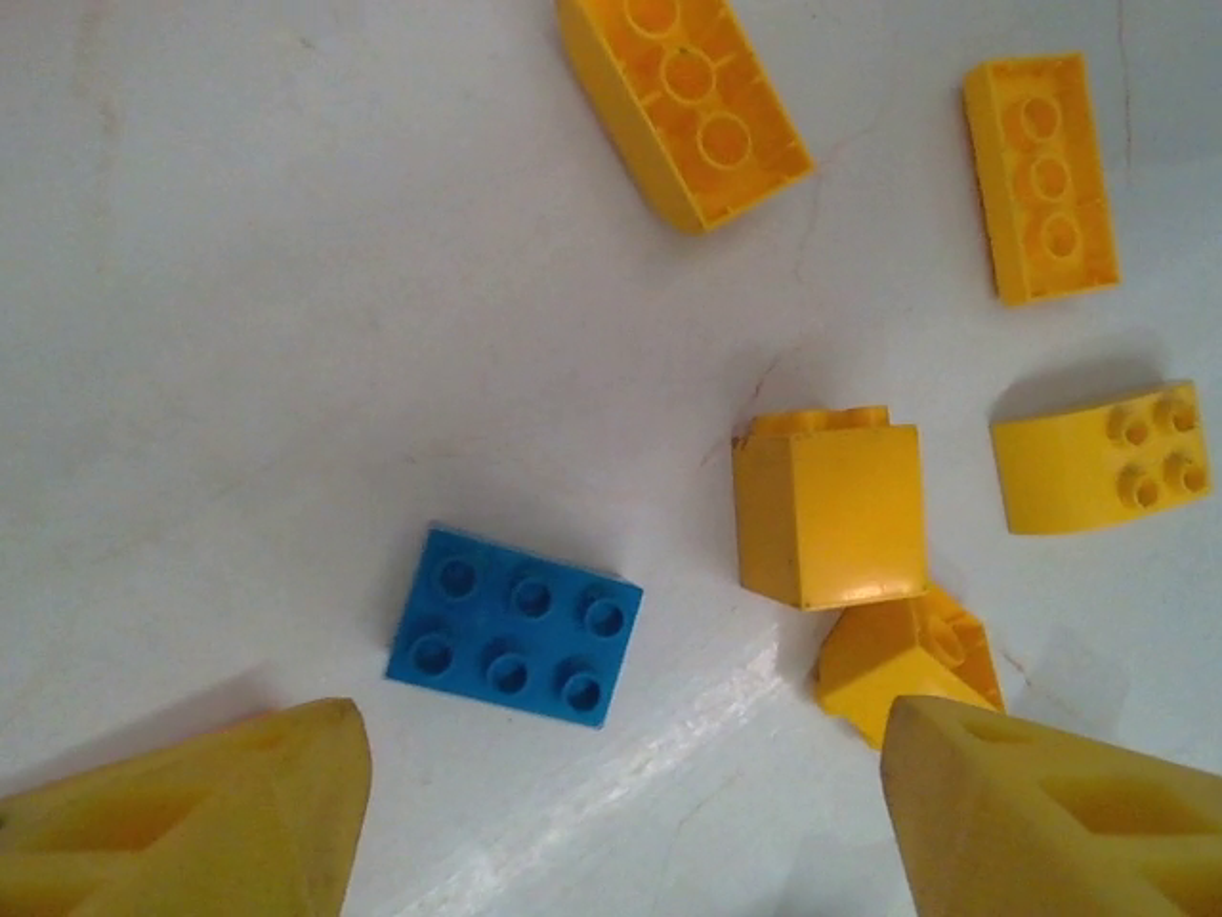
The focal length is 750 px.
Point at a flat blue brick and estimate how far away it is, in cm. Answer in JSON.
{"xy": [512, 627], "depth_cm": 15.5}
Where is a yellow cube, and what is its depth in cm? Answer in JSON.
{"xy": [825, 511], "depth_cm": 16.0}
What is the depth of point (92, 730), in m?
0.154
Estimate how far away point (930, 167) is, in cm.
20.3
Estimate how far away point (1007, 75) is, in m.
0.199
